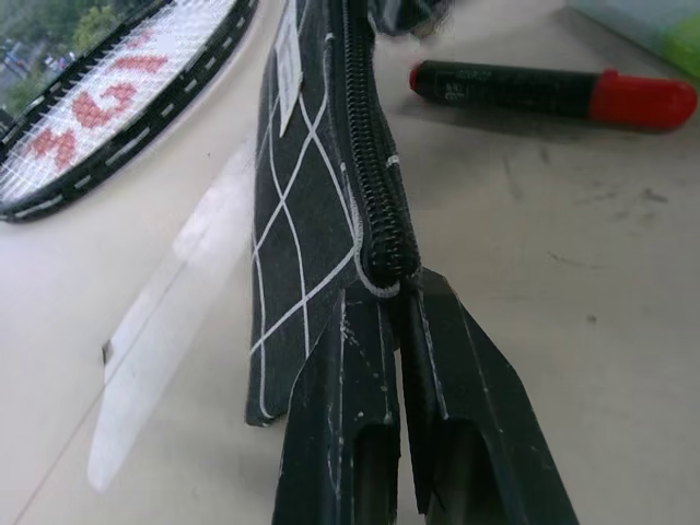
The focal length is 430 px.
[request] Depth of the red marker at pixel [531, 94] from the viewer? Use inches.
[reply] 7.2 inches.
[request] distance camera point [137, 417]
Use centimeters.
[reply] 18.9 centimeters.
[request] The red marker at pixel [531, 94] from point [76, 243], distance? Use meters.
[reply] 0.297 meters.
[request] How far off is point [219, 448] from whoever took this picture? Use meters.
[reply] 0.161 meters.
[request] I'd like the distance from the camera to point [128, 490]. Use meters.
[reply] 0.169 meters.
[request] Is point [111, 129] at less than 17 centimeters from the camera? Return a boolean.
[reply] False
